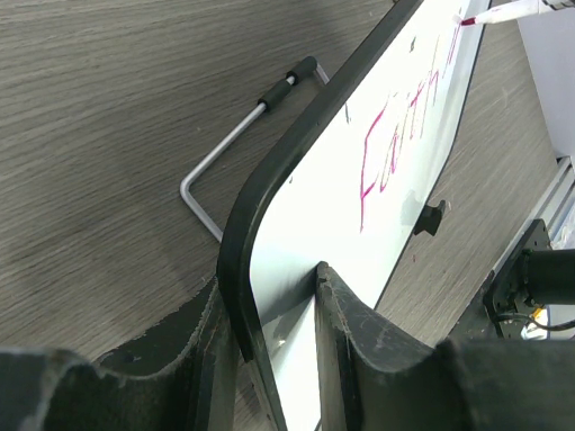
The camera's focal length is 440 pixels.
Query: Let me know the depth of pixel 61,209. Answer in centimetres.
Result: Maybe 19.7 cm.
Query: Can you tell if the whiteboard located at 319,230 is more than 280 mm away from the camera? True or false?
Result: false
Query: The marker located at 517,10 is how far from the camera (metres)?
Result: Somewhere near 0.219 m.
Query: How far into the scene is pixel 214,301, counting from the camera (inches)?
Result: Looks like 4.2 in.
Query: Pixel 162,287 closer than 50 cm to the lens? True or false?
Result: true
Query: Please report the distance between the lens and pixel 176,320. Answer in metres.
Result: That's 0.095 m.
